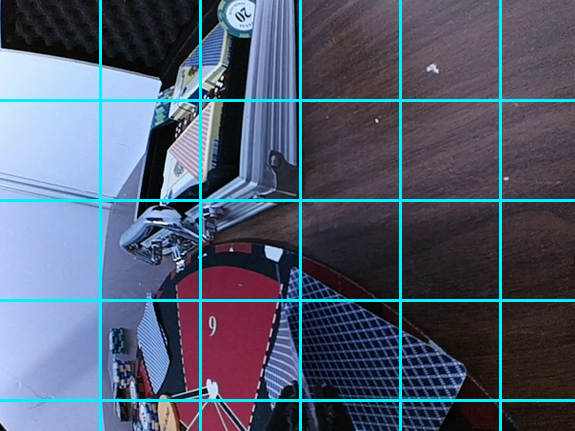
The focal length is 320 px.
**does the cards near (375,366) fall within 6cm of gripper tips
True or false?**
True

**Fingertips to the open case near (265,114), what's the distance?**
12.4cm

